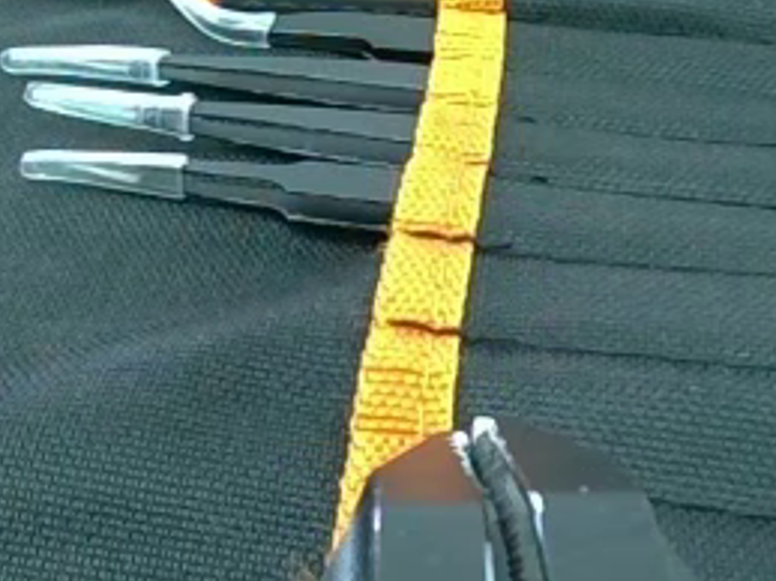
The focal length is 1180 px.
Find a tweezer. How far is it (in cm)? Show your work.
Pixel: (346, 136)
Edge pixels: (39, 108), (412, 140)
Apparent size = sqrt((412 - 39)^2 + (140 - 108)^2) = 374 px
Physical size ≈ 5.5 cm
Distance = focal length * physical size / apparent size = 1180 * 5.5 / 374 = 17.4 cm
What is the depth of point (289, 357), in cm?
13.3
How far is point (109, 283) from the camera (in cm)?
14.6
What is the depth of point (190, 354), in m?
0.134
